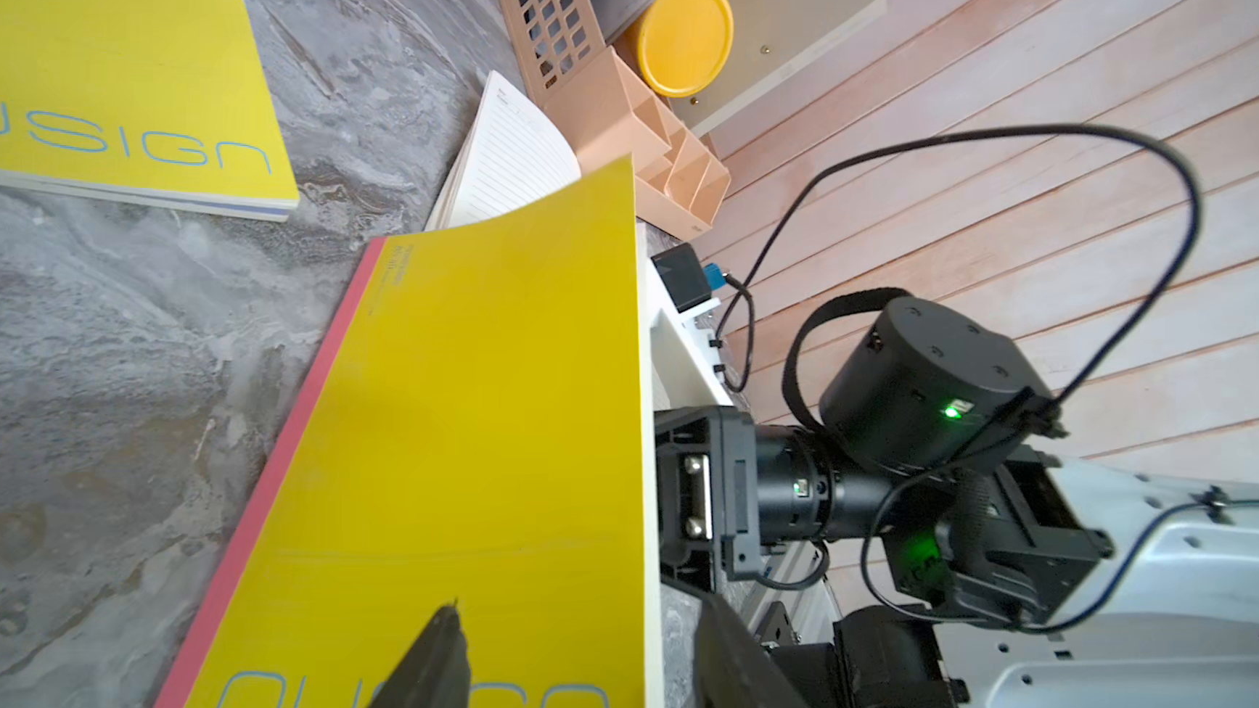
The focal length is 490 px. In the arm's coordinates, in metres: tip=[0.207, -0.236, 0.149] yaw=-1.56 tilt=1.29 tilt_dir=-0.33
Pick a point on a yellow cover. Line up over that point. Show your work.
Yellow cover: pixel (83, 80)
Spot straight below the gripper: (376, 655)
Error right in the image ≈ -0.133 m
Error up in the image ≈ 0.159 m
Image right, in the arm's axes = (cos(yaw), sin(yaw)) = (cos(-1.56), sin(-1.56)) = (0.011, -1.000)
Image up, in the arm's axes = (-sin(yaw), cos(yaw)) = (1.000, 0.011)
Move = error right * image right + error up * image up = -0.133 * (0.011, -1.000) + 0.159 * (1.000, 0.011) = (0.158, 0.135) m
Goal = tip + move = (0.207, -0.236) + (0.158, 0.135) = (0.365, -0.101) m
Length of the move = sqrt(0.158^2 + 0.135^2) = 0.208 m
Lined up before moving (within 0.02 m)? 0.208 >= 0.02, so no
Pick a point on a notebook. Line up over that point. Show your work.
Notebook: pixel (514, 165)
Spot straight below the gripper: (376, 655)
Error right in the image ≈ 0.049 m
Error up in the image ≈ 0.307 m
Image right, in the arm's axes = (cos(yaw), sin(yaw)) = (cos(-1.56), sin(-1.56)) = (0.011, -1.000)
Image up, in the arm's axes = (-sin(yaw), cos(yaw)) = (1.000, 0.011)
Move = error right * image right + error up * image up = 0.049 * (0.011, -1.000) + 0.307 * (1.000, 0.011) = (0.308, -0.046) m
Goal = tip + move = (0.207, -0.236) + (0.308, -0.046) = (0.515, -0.282) m
Length of the move = sqrt(0.308^2 + (-0.046)^2) = 0.311 m
Lined up before moving (within 0.02 m)? 0.311 >= 0.02, so no
